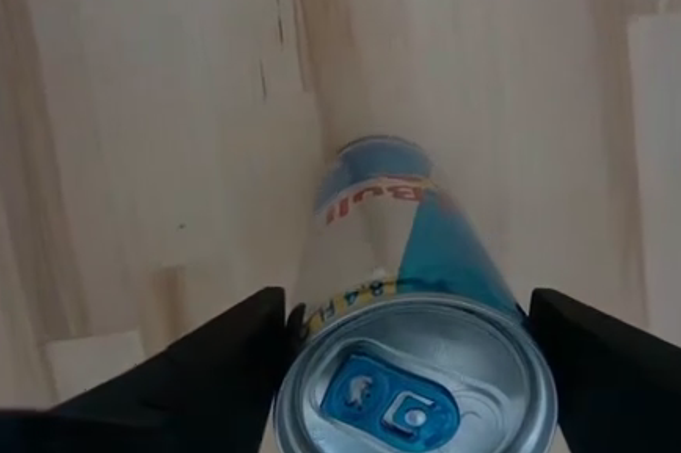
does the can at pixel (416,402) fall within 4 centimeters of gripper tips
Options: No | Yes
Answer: Yes
